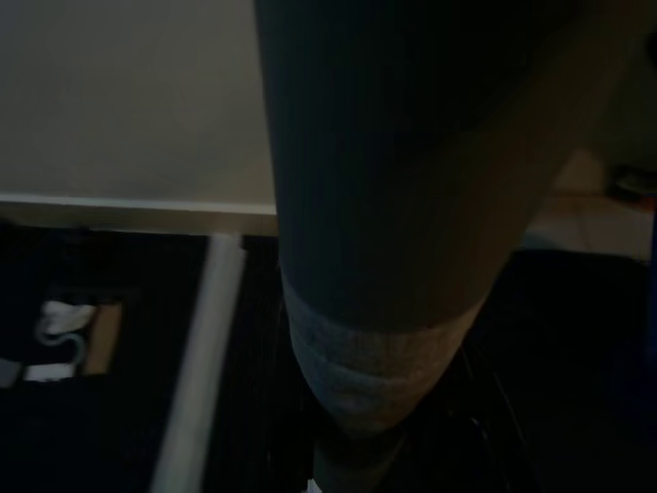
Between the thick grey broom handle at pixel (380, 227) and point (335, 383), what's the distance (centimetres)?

2.6

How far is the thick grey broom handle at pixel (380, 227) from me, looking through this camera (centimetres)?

4.7

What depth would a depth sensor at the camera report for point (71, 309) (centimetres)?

76.0

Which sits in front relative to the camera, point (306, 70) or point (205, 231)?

point (306, 70)

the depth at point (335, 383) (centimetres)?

6.1

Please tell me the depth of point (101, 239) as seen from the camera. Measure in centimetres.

82.8

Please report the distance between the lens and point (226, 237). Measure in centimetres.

82.4

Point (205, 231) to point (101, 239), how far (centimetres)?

21.0

